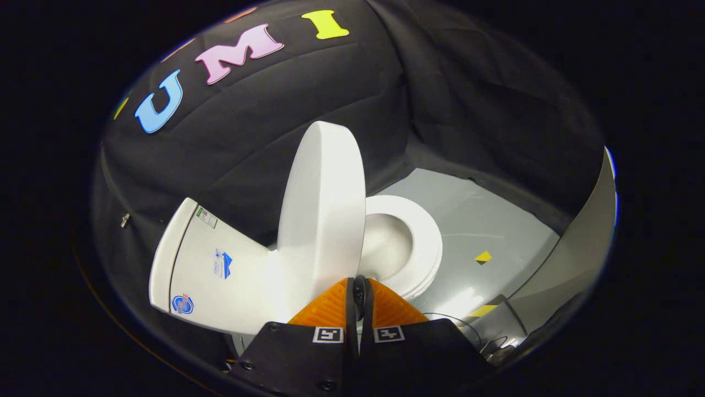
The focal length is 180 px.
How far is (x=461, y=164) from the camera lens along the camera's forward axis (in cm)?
90.8

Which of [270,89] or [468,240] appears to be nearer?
[270,89]

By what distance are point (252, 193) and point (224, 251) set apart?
496 millimetres

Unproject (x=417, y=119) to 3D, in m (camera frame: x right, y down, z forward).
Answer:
(0.342, -0.568, 0.885)

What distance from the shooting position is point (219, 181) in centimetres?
62.1

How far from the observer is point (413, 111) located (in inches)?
33.57

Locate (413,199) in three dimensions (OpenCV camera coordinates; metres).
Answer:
(0.288, -0.035, 0.892)

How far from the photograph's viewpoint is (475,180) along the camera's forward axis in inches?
32.88

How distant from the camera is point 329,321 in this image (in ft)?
0.272

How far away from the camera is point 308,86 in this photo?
1.835 ft

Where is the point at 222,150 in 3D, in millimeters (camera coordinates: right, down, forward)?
(-554, -262, 555)

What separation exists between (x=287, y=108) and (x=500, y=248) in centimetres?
108.8

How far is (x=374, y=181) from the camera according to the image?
1.050m

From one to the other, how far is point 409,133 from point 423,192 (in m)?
0.420

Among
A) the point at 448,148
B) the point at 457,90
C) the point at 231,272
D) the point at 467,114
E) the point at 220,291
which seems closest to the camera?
the point at 220,291

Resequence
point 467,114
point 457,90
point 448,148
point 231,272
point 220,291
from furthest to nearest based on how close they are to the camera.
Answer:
point 448,148 > point 467,114 > point 457,90 > point 231,272 > point 220,291

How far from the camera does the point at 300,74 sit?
19.92 inches

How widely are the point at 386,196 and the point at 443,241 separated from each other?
394mm

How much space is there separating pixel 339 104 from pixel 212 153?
0.601 metres

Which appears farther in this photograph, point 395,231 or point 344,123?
point 344,123

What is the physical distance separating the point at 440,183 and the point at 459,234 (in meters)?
0.352

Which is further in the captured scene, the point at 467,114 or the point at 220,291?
the point at 467,114

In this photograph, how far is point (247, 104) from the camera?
493mm
